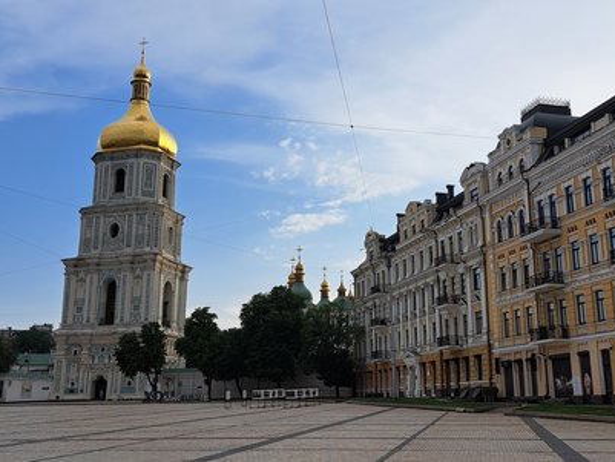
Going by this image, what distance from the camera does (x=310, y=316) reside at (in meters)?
70.5

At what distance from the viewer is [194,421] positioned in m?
30.8

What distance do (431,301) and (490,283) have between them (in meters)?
9.67

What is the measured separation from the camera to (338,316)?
237 feet

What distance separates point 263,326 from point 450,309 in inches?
898

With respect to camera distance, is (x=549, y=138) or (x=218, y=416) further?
(x=549, y=138)

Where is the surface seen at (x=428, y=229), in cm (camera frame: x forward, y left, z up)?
(5633, -943, 12)

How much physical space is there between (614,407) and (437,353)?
2476 centimetres

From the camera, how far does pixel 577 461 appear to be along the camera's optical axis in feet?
42.3

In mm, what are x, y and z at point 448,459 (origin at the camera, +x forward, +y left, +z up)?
(13649, -2661, -4307)

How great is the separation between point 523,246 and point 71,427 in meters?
27.3

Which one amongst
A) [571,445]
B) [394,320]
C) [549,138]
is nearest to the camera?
[571,445]

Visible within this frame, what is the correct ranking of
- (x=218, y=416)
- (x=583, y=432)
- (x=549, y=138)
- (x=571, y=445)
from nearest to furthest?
(x=571, y=445)
(x=583, y=432)
(x=218, y=416)
(x=549, y=138)

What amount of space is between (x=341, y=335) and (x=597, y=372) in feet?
119

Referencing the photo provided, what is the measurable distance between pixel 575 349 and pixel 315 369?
35.7 m

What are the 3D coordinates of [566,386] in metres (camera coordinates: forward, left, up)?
(38.18, -13.70, -8.18)

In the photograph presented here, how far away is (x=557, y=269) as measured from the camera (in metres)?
40.0

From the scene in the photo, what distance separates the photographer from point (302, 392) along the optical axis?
58.6m

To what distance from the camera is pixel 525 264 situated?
42975 millimetres

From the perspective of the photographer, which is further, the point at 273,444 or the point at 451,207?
the point at 451,207

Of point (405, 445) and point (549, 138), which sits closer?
point (405, 445)

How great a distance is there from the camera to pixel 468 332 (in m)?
49.5

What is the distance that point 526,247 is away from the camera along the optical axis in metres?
42.6
